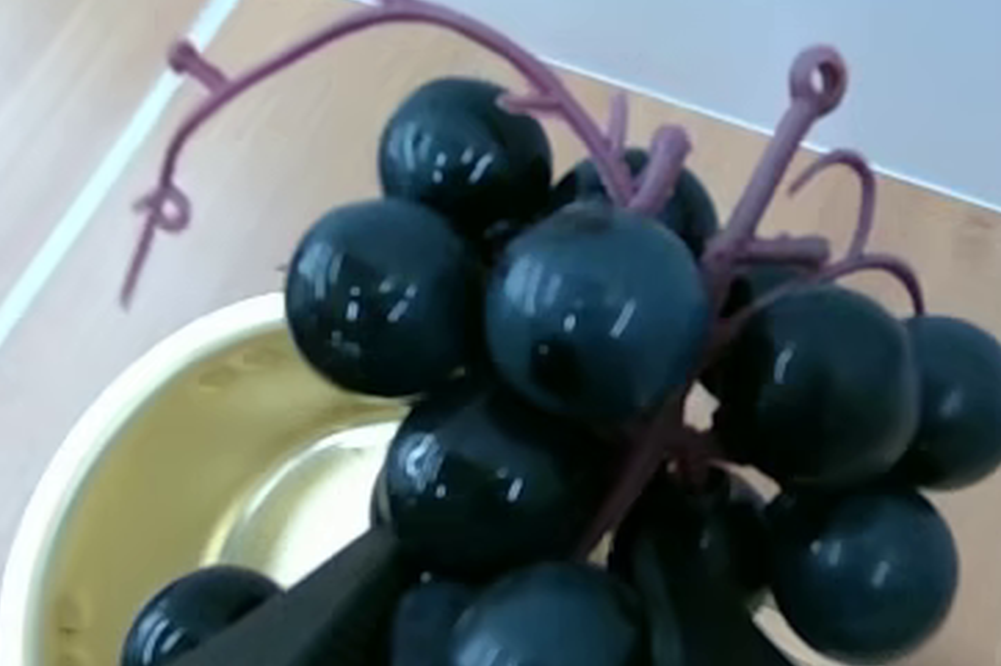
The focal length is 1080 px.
<question>Moving the pot at 175,496 the least distance sideways to touch a side border, which border, left or right, would it touch?</question>
<answer>Left.</answer>
<question>In photo terms, if a rope tied to the pot at 175,496 is pulled rightwards, does the pot at 175,496 move toward the centre or away from the centre?</question>
<answer>Toward the centre.</answer>
